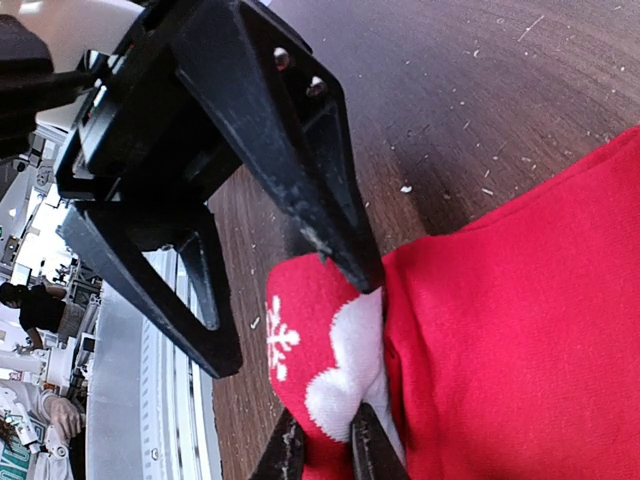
To line up with the red cloth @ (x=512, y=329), the gripper must shift right.
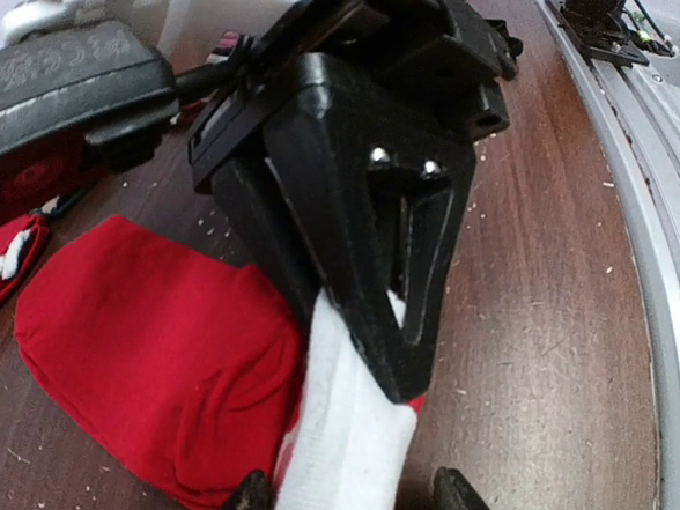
To line up with the red cloth @ (x=170, y=349), the gripper must shift left.
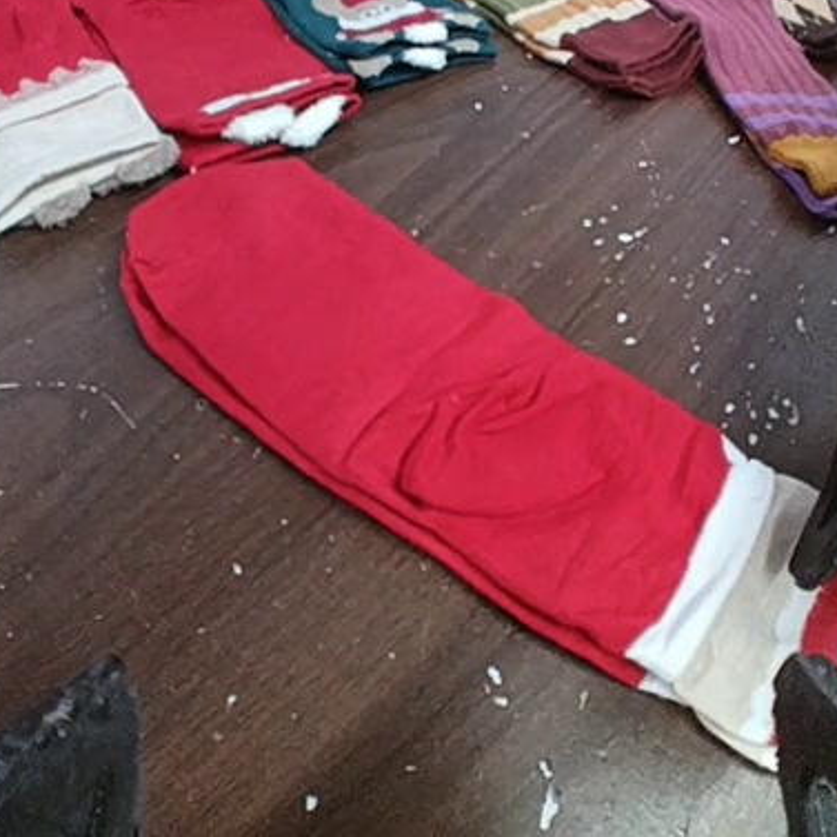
To line up with the red cloth @ (x=205, y=54), the gripper must shift left.
